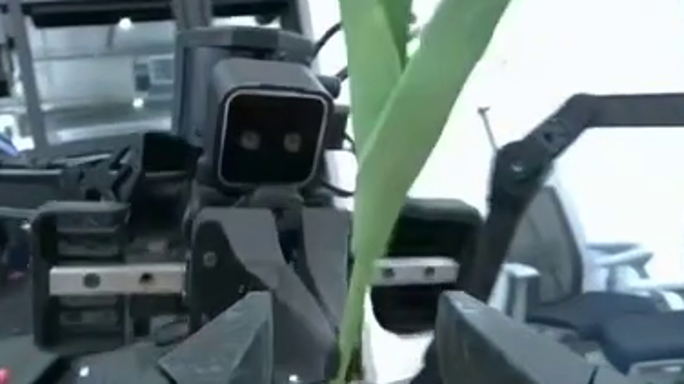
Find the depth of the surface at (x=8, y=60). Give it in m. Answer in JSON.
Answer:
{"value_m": 2.83}
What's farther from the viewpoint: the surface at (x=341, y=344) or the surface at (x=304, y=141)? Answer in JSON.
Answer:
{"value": "surface at (x=304, y=141)"}
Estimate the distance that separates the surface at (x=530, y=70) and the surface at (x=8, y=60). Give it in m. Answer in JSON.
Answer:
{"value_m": 2.83}
